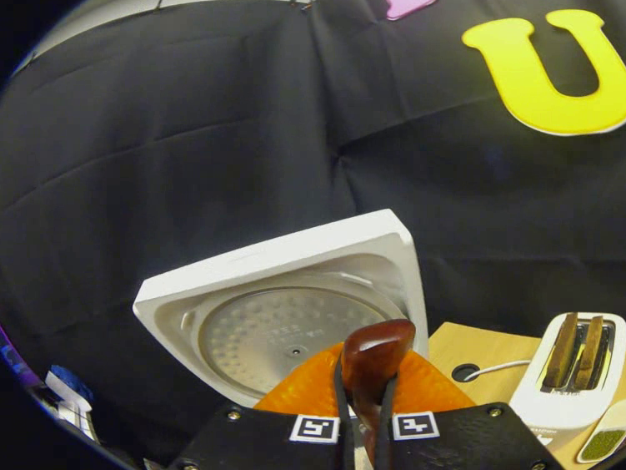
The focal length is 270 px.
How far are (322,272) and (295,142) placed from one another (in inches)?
24.32

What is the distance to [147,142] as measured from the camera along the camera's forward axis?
65.5 centimetres

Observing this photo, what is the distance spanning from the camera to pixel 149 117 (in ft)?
2.095

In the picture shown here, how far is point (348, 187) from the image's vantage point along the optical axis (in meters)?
0.689

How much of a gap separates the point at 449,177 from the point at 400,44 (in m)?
0.398

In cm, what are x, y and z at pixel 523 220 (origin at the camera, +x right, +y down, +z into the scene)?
(39.7, -2.9, 39.8)

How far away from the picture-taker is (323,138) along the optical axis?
2.181 feet

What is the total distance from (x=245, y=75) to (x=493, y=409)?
98.3 centimetres

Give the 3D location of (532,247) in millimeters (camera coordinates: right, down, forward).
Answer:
(431, 32, 403)

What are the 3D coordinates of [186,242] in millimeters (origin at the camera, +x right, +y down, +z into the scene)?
(-386, 27, 749)

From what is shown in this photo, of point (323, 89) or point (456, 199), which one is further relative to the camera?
point (323, 89)

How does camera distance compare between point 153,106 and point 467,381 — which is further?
point 153,106

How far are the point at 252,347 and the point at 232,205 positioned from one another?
2.161ft

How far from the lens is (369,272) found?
0.165 m

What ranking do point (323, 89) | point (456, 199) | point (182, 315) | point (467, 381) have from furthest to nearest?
1. point (323, 89)
2. point (456, 199)
3. point (467, 381)
4. point (182, 315)

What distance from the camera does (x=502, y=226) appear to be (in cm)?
43.3

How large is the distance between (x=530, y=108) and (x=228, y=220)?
2.682 feet

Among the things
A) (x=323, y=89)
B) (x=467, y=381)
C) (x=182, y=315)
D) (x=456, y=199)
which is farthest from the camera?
(x=323, y=89)

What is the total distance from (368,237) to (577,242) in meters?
0.504

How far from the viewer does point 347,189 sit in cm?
69.1

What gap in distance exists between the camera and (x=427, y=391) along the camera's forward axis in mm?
82

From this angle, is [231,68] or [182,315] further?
[231,68]

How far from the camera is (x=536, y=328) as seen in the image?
0.436 meters
